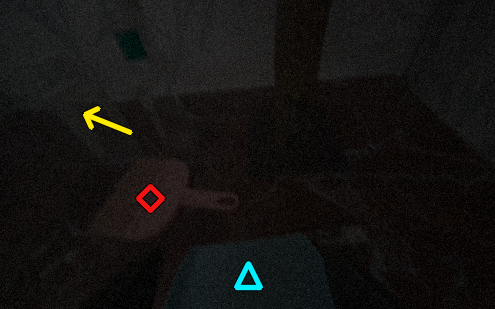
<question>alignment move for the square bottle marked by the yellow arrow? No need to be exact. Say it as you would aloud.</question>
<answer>left twenty-two centimetres, up three centimetres</answer>
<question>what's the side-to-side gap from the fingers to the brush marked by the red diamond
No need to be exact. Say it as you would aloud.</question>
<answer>left thirteen centimetres</answer>
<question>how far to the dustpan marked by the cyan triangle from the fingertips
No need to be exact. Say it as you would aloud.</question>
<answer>ten centimetres</answer>
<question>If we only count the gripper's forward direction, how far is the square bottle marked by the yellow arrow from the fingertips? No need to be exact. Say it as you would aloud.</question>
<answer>eighteen centimetres</answer>
